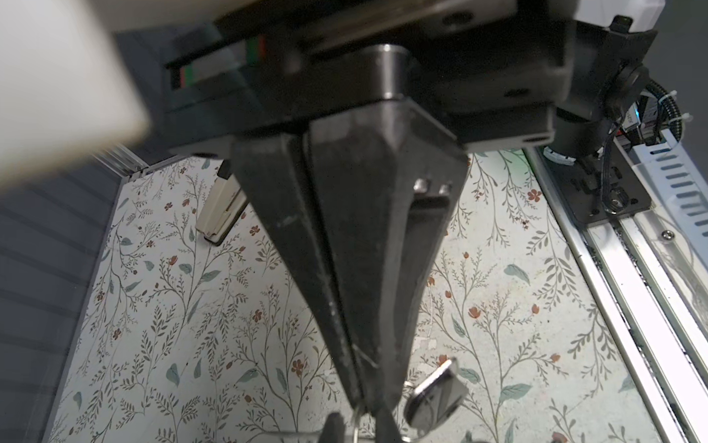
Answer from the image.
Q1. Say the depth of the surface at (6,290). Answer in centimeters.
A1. 49.8 cm.

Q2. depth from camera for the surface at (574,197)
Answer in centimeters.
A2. Somewhere near 35.8 cm.

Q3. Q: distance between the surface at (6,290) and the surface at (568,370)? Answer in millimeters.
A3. Estimated: 737 mm.

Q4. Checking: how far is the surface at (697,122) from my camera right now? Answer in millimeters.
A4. Roughly 360 mm from the viewpoint.

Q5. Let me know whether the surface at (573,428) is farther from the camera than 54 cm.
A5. no

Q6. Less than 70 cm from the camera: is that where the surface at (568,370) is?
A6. yes

